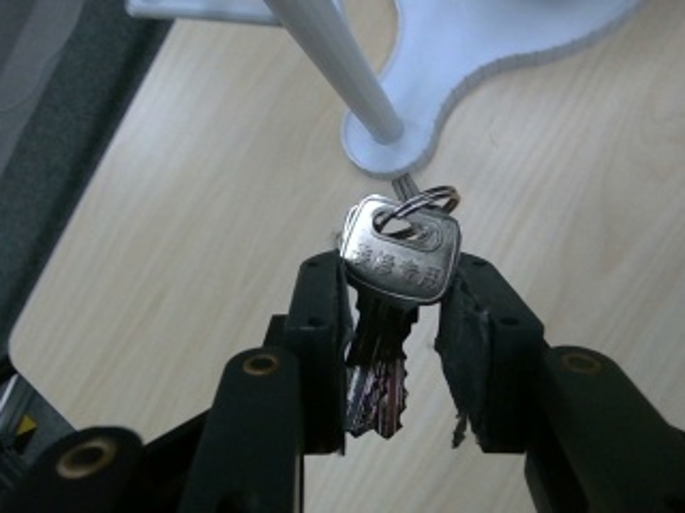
(1) Tell me the distance between the camera and the point at (39, 319). In meters, please.
Solution: 0.375 m or so.
(2) How far is it from the point at (78, 20) over to the point at (39, 319) (meters)?
Solution: 1.155 m or so.
(3) Is the point at (78, 20) less than 0.71 m from the camera? (Y/N)
Solution: N
(4) Please tell me whether the point at (469, 377) or the point at (67, 184) is farther from the camera.
Solution: Probably the point at (67, 184).
(5) Less than 0.4 m from the camera: is that where the point at (463, 234) is? (Y/N)
Solution: Y
